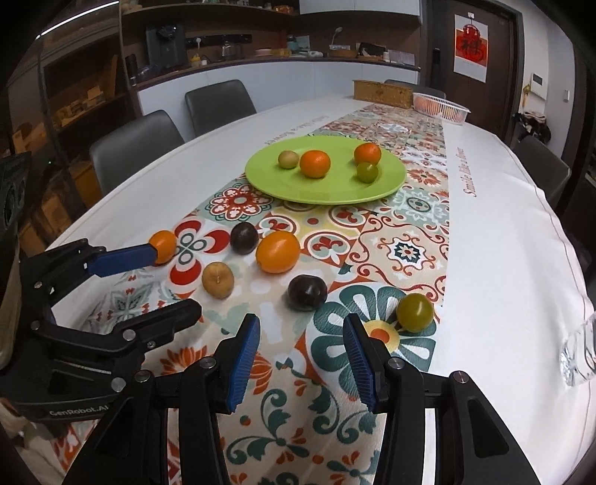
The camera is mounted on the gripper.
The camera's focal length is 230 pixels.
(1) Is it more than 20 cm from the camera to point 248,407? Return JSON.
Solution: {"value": false}
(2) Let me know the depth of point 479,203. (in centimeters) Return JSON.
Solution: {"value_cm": 26.0}
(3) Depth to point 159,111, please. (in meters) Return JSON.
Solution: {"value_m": 0.654}
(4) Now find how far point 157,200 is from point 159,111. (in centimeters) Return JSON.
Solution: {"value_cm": 70.3}
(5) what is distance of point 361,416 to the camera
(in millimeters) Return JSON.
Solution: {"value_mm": 111}
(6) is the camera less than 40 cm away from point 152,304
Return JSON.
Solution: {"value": true}
